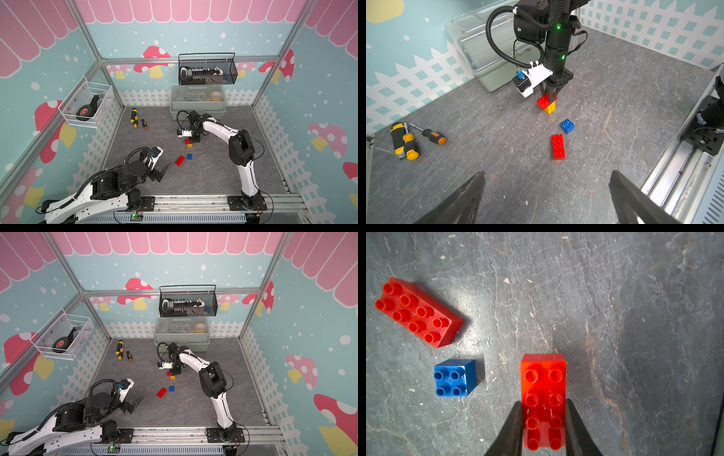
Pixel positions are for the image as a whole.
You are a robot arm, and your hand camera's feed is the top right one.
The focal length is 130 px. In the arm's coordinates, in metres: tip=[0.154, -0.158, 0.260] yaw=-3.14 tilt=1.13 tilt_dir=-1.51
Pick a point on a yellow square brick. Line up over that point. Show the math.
Yellow square brick: pixel (549, 110)
Going straight down, the gripper lands at: (560, 202)
Gap right in the picture ≈ -0.017 m
Gap up in the picture ≈ 0.235 m
Picture right, in the arm's axes = (cos(yaw), sin(yaw)) = (cos(-3.14), sin(-3.14)) = (-1.000, -0.002)
Picture up, in the arm's axes = (-sin(yaw), cos(yaw)) = (0.002, -1.000)
Move = gap right * picture right + gap up * picture up = -0.017 * (-1.000, -0.002) + 0.235 * (0.002, -1.000) = (0.017, -0.235) m
New position = tip + move = (0.154, -0.158) + (0.017, -0.235) = (0.171, -0.393) m
Distance to move = sqrt(0.017^2 + (-0.235)^2) = 0.236 m
Lined up before the move (within 0.02 m)? 0.236 >= 0.02, so no
